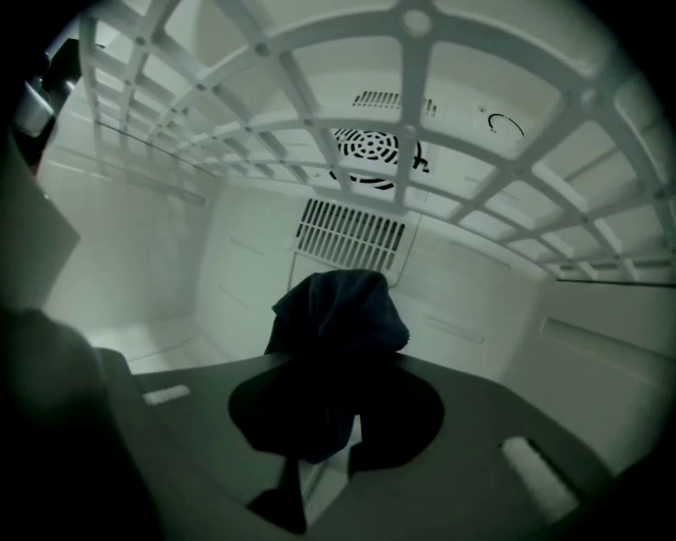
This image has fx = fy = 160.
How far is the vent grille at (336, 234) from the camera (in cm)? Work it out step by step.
Real size: about 8.8 cm
Edges: (299, 224), (396, 252)
Size in pixels = sqrt((396 - 299)^2 + (252 - 224)^2) = 101 px
Depth = focal length * real size / size in pixels = 160 * 8.8 / 101 = 13.9 cm
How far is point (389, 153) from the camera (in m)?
0.107
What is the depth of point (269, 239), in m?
0.148
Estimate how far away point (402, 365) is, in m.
0.068
